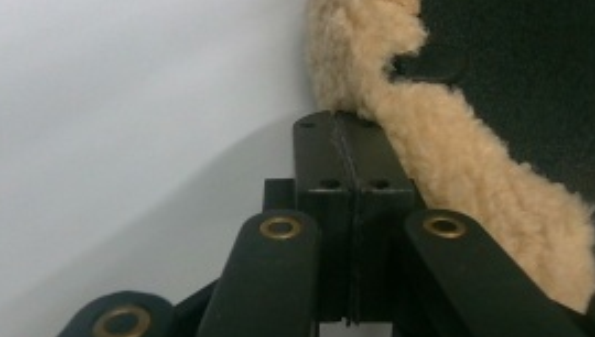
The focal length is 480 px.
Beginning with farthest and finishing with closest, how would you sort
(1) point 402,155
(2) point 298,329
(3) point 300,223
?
1. (1) point 402,155
2. (3) point 300,223
3. (2) point 298,329

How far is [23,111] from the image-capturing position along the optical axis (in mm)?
103

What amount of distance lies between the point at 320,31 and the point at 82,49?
0.180 ft

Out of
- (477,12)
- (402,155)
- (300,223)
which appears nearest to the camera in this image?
(300,223)

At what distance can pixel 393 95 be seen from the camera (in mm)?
107

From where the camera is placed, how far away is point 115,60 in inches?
4.38

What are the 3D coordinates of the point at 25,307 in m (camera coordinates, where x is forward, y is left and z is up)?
(0.092, 0.052, -0.027)

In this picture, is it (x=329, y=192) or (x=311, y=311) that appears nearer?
(x=311, y=311)

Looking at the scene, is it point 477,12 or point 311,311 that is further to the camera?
point 477,12

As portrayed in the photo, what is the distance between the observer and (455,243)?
0.07 meters

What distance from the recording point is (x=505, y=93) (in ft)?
0.41

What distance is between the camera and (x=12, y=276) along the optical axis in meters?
0.09

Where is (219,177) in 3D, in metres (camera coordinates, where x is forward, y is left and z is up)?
(0.109, 0.018, -0.002)

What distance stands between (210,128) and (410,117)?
0.05 m

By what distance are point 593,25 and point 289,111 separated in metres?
0.10

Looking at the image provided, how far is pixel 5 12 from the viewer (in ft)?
0.36

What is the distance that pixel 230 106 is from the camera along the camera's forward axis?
115 millimetres

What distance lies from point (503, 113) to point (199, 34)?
79mm

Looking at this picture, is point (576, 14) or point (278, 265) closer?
point (278, 265)

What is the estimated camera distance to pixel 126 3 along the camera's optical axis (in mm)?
116

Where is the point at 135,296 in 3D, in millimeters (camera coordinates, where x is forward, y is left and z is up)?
(65, 22, -18)

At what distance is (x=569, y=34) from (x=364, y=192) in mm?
98

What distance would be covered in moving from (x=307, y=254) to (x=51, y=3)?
88 millimetres
